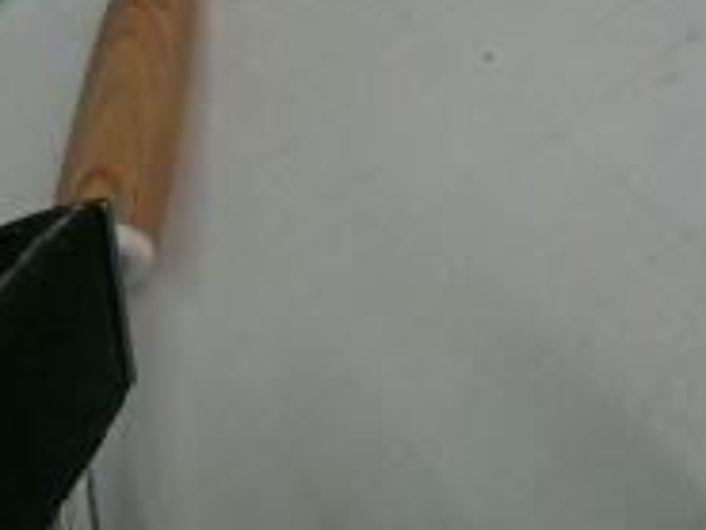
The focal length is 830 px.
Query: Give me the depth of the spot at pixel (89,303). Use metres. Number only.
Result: 0.088
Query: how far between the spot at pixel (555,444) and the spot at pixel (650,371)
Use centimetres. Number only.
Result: 2.3
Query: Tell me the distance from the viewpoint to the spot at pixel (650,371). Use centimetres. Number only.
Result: 15.0
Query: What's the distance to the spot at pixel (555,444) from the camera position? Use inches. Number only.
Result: 5.7
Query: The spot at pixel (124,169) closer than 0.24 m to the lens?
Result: Yes.
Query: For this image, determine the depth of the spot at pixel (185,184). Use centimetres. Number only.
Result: 19.6
